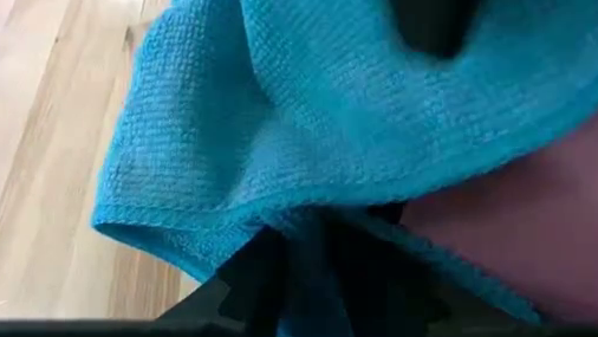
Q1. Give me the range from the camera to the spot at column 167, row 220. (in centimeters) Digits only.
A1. 8

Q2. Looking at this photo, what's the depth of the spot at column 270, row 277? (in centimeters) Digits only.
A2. 7

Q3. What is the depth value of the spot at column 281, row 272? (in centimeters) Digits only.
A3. 9

